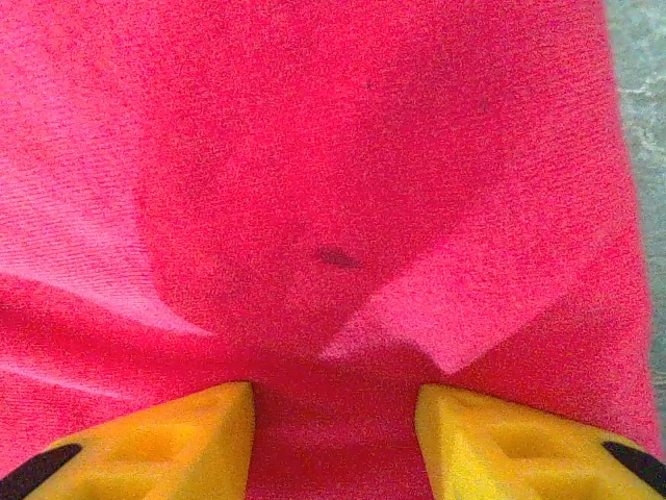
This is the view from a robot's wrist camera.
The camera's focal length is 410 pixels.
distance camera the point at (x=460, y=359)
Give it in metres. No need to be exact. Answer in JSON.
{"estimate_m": 0.08}
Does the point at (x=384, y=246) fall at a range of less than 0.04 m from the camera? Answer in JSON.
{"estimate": false}
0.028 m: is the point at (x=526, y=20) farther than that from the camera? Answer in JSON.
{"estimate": true}
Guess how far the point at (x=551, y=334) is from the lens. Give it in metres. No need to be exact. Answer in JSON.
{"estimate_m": 0.07}
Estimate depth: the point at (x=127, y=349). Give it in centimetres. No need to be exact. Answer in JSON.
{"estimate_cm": 9}
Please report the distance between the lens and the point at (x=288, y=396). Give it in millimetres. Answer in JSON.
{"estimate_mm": 90}
